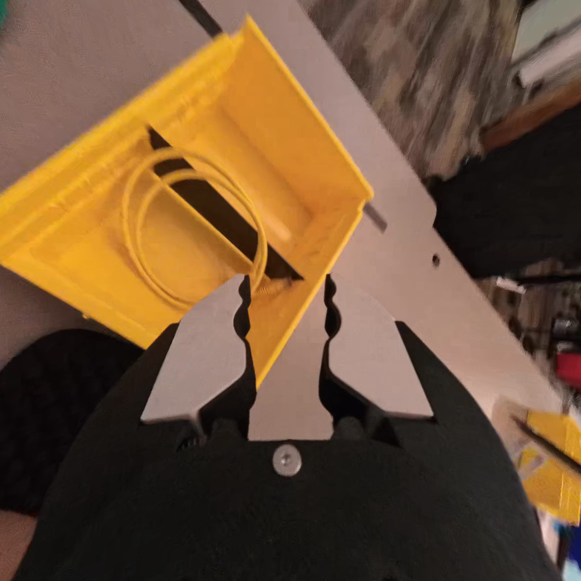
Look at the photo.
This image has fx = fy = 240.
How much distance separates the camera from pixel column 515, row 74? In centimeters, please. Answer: about 279.0 centimeters
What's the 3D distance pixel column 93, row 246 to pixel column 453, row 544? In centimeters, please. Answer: about 31.5 centimeters
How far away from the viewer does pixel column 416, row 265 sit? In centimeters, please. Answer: about 57.3 centimeters
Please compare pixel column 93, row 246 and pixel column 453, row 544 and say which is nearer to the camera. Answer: pixel column 453, row 544
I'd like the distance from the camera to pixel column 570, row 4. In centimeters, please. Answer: about 244.0 centimeters
